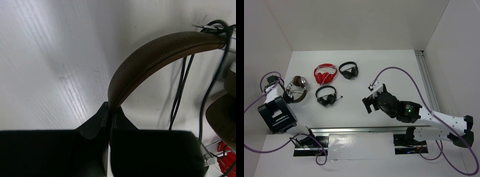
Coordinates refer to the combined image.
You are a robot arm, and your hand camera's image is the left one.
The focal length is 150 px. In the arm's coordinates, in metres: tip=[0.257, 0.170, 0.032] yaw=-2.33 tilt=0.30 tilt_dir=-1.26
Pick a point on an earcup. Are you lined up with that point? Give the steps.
Earcup: at (223, 114)
Where the gripper would land: (109, 92)
Offset right in the image ≈ 0.130 m
Offset up in the image ≈ -0.020 m
Image right, in the arm's axes = (cos(yaw), sin(yaw)) = (cos(-2.33), sin(-2.33)) = (-0.688, -0.725)
Image up, in the arm's axes = (-sin(yaw), cos(yaw)) = (0.725, -0.688)
Move = offset right × image right + offset up × image up = 0.130 × (-0.688, -0.725) + (-0.020) × (0.725, -0.688) = (-0.104, -0.080) m
Target = tip + move = (0.257, 0.170) + (-0.104, -0.080) = (0.153, 0.090) m
Length of the move = √((-0.104)² + (-0.080)²) = 0.131 m
Lined up (within 0.02 m)? 0.131 ≥ 0.02, so no
